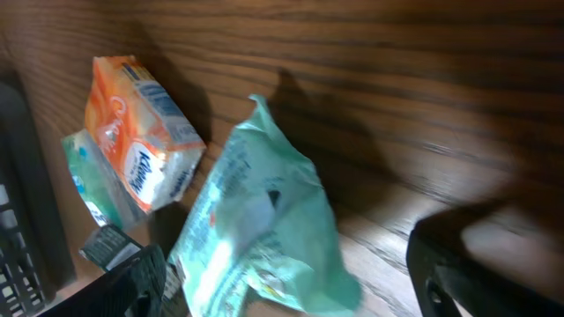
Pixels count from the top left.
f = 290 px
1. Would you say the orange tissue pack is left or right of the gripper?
I'm going with left.
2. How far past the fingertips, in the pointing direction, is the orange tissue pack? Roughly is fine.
Estimated 5cm.
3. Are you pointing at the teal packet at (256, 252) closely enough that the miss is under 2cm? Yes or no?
yes
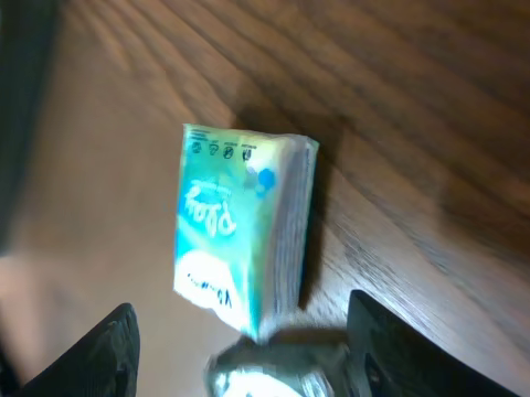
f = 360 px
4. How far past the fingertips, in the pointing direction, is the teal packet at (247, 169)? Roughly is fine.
Estimated 4cm.
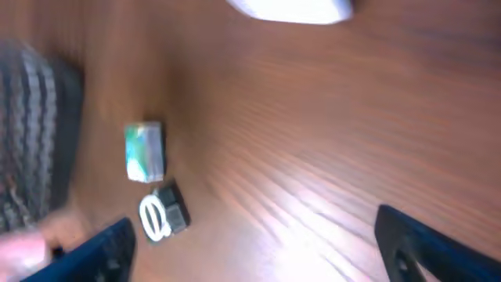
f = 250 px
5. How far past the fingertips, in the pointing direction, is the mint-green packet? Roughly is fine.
Estimated 22cm.
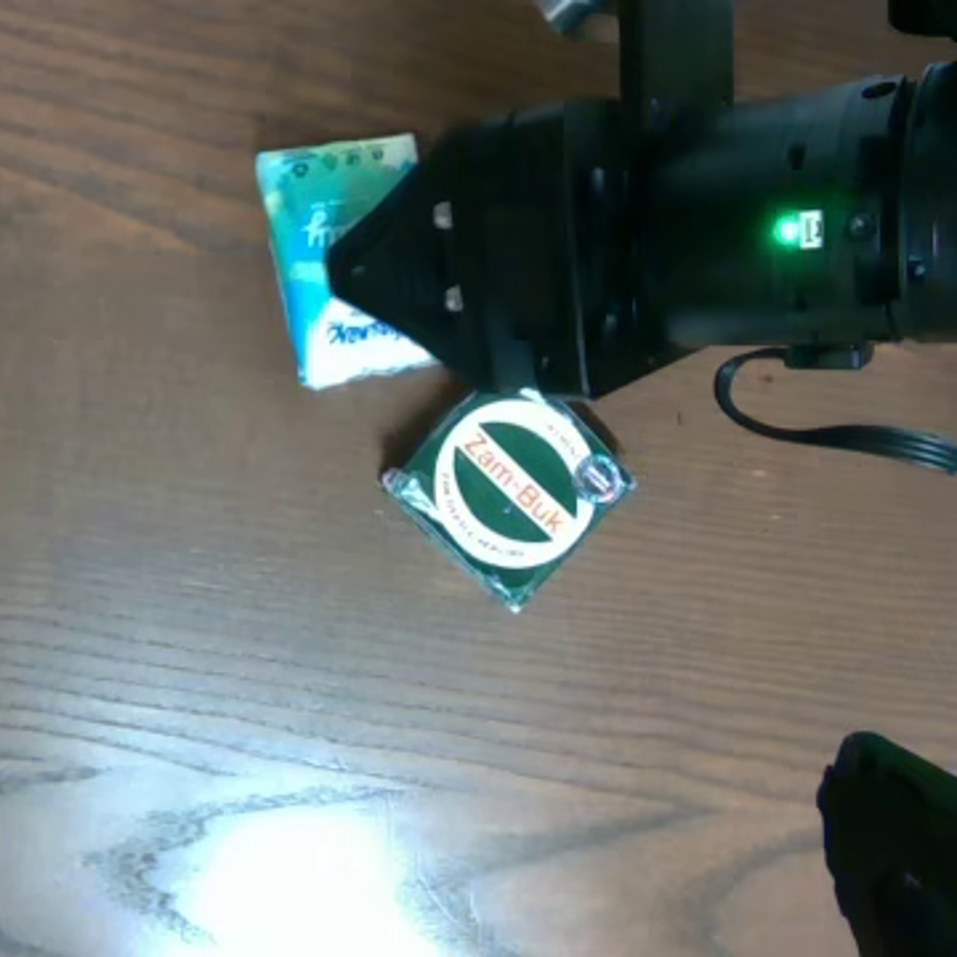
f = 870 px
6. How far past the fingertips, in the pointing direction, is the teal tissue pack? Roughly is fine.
Estimated 22cm.
